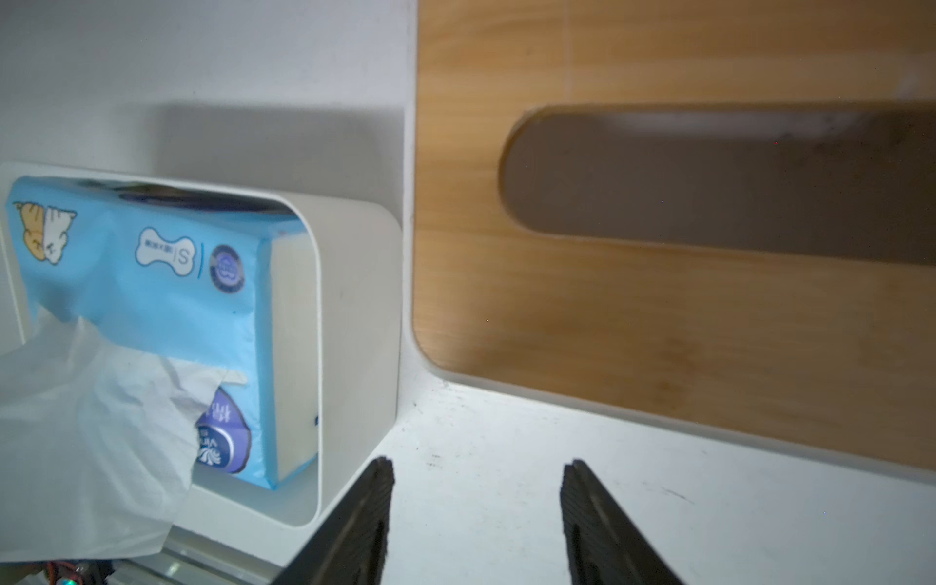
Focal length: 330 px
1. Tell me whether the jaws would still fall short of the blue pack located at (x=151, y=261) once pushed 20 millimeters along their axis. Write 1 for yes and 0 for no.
1
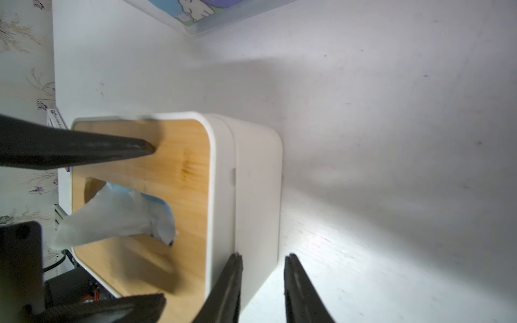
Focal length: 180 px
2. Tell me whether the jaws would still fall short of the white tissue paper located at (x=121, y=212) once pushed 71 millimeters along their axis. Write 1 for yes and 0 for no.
0
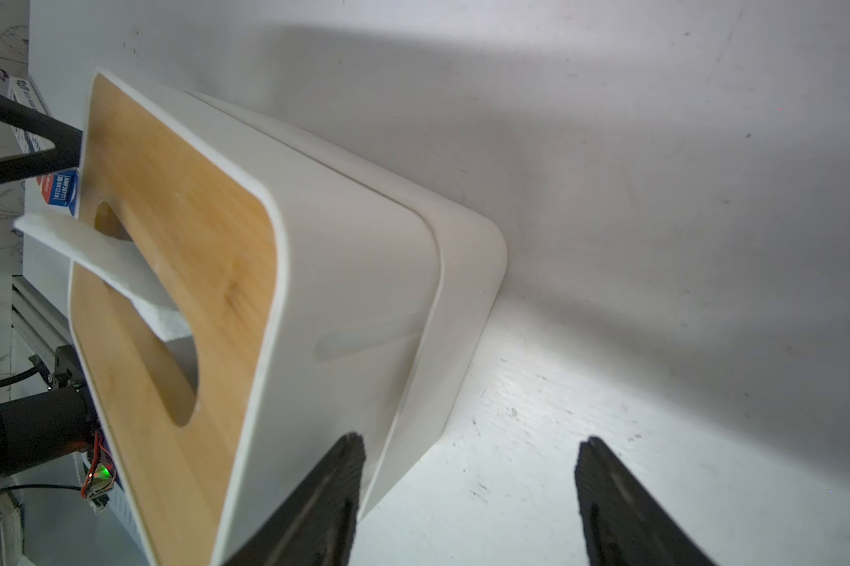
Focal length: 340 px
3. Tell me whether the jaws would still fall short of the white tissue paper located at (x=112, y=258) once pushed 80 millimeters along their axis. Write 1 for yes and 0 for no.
0
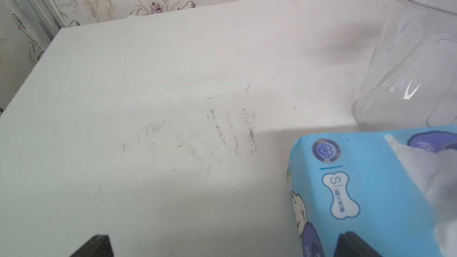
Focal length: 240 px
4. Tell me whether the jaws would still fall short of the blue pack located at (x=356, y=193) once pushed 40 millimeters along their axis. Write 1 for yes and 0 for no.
0
